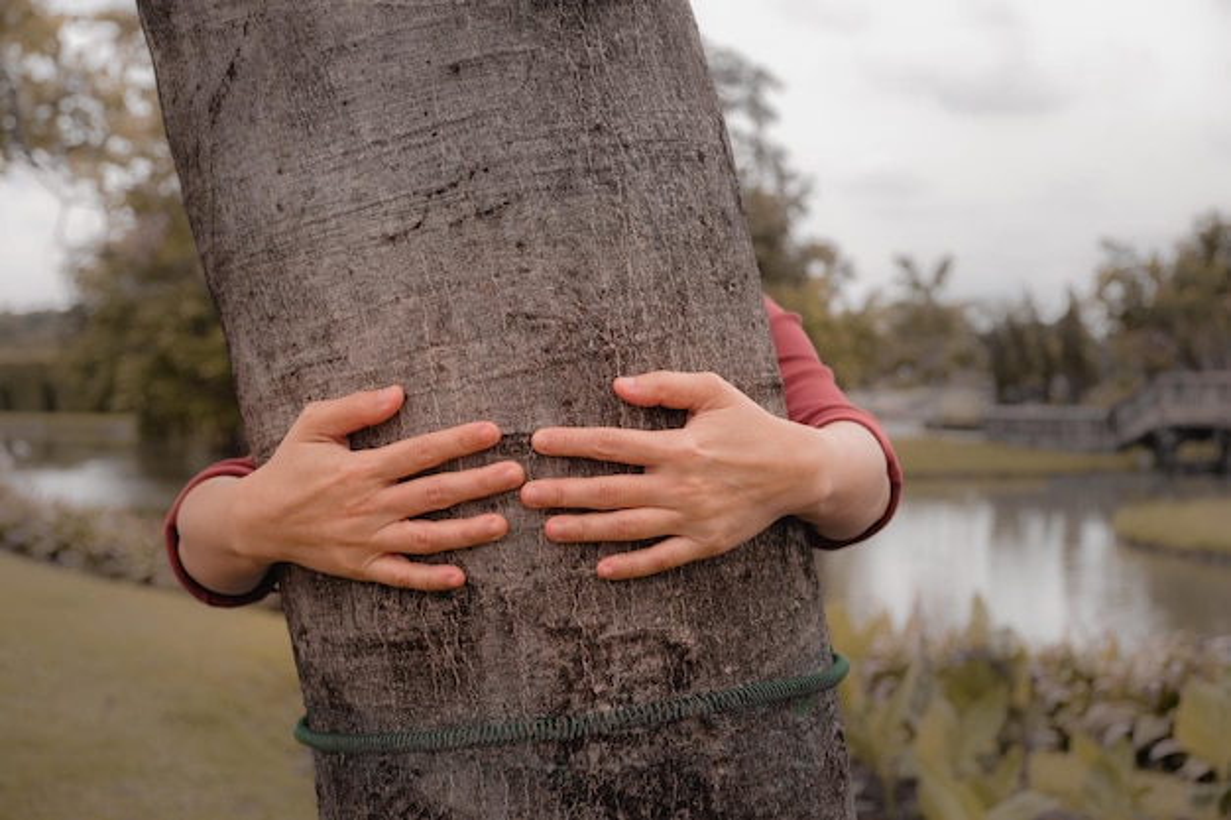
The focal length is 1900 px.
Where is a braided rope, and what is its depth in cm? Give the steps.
Location: (571, 724)
Opposite edges: (303, 744), (842, 677)
Size in pixels = sqrt((842 - 303)**2 + (744 - 677)**2) = 543 px
True size ~ 29.0 cm
Depth = focal length * true size / size in pixels = 1900 * 29.0 / 543 = 101.5 cm
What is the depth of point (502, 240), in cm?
101.3
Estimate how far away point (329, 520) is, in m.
1.028
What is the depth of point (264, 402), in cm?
108.5
